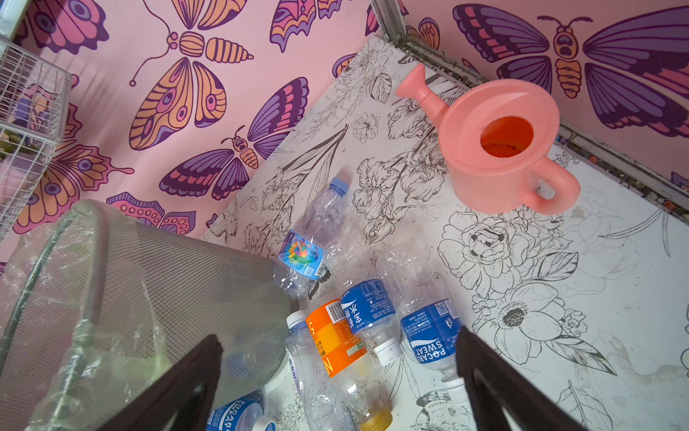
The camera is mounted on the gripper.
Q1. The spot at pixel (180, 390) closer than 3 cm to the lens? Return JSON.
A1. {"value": false}

